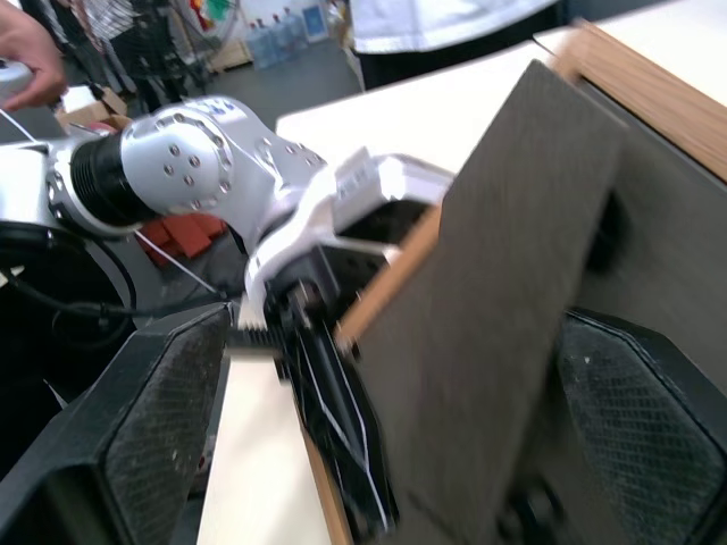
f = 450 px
[INFO] nearer of the surface at 625,520 and the fold-out easel stand at 487,318: The surface at 625,520
[INFO] the surface at 570,169/the surface at 408,302 closer to camera: The surface at 570,169
[INFO] the surface at 406,387 depth value: 12.8 cm
[INFO] measured distance the surface at 156,385 to the surface at 625,520: 7.9 cm
[INFO] distance from camera to the surface at 666,278: 8.9 cm
[INFO] farther target (the surface at 156,385, the surface at 633,110): The surface at 633,110
